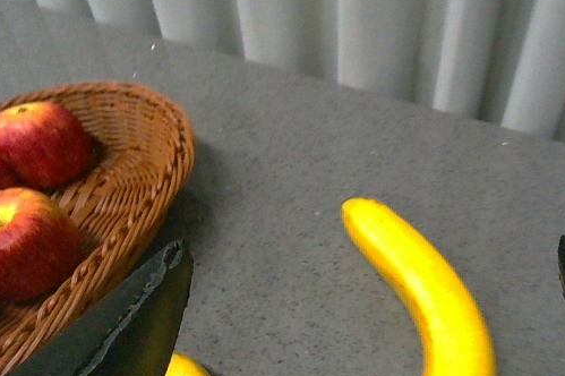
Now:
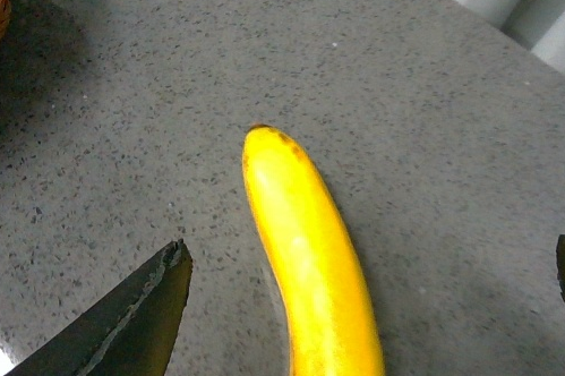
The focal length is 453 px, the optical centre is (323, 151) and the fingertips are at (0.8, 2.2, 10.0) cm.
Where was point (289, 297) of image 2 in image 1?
[401, 288]
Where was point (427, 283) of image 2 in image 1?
[486, 269]
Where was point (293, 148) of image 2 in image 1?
[374, 202]
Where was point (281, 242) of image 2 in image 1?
[387, 251]
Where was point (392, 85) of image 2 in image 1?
[418, 165]
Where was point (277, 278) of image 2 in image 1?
[389, 281]
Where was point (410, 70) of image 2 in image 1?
[426, 155]
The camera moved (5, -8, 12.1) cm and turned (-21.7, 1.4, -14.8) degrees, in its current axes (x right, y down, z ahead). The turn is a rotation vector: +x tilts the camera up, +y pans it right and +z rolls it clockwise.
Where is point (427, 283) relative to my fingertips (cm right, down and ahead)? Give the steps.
Match in image 1: (486, 269)
Lens distortion: small
Corrected for the turn = (486, 269) rotated by (21.7, -1.4, 14.8) degrees = (455, 131)
Shift in y = 131 − 283 = -152 px
Pixels from centre = 131 − 151 = -20 px
Depth = (focal length × move down − pixels from centre × move ahead) ÷ shift = (453 × (-8) − (-20) × 12.1) ÷ (-152) = (-3624 − (-242)) ÷ (-152) = -3382 ÷ (-152) = 22.2 cm
Right of the camera = (x − centre x) × depth ÷ focal length = (427 − 323) × 22.2 ÷ 453 = 5.1 cm
Down from the camera = (y − centre y) × depth ÷ focal length = (283 − 151) × 22.2 ÷ 453 = 6.5 cm
Offset = (right, down, depth) − fingertips = (5.1, 6.5, 22.2) − (0.8, 2.2, 10.0) = (4.3, 4.3, 12.2) cm
Between the fingers? no
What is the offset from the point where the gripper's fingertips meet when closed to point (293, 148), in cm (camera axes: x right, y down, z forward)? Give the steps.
Match in image 1: (374, 202)
Lens distortion: small
Corrected for the turn = (374, 202) rotated by (21.7, -1.4, 14.8) degrees = (372, 40)
Shift in y = 40 − 148 = -108 px
Pixels from centre = 40 − 151 = -111 px
Depth = (focal length × move down − pixels from centre × move ahead) ÷ shift = (453 × (-8) − (-111) × 12.1) ÷ (-108) = (-3624 − (-1343.1)) ÷ (-108) = -2280.9 ÷ (-108) = 21.1 cm
Right of the camera = (x − centre x) × depth ÷ focal length = (293 − 323) × 21.1 ÷ 453 = -1.4 cm
Down from the camera = (y − centre y) × depth ÷ focal length = (148 − 151) × 21.1 ÷ 453 = -0.1 cm
Offset = (right, down, depth) − fingertips = (-1.4, -0.1, 21.1) − (0.8, 2.2, 10.0) = (-2.2, -2.3, 11.1) cm
Between the fingers? no
